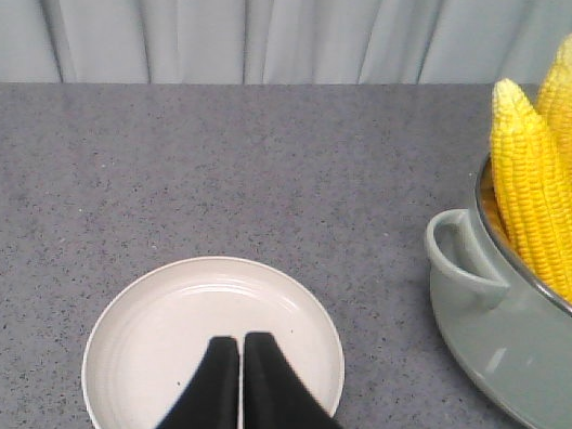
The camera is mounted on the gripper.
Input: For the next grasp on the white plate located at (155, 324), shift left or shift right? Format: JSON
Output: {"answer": "left"}
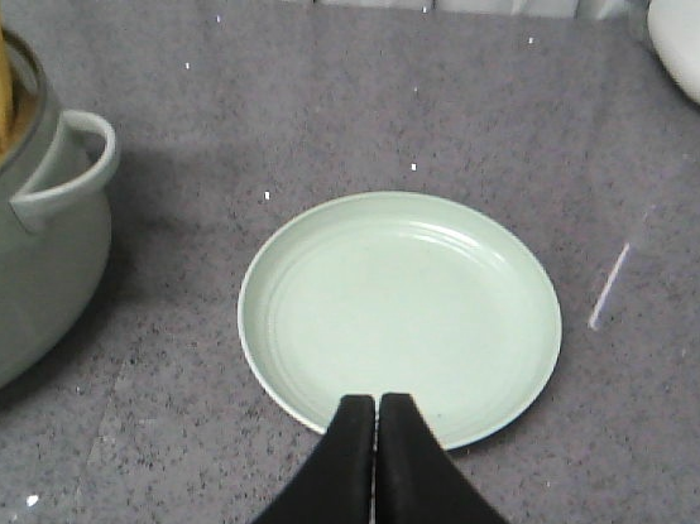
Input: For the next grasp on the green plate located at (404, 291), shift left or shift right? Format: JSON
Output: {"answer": "right"}
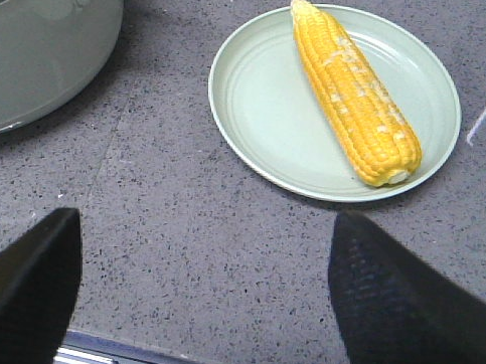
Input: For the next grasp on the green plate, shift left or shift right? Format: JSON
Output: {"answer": "right"}
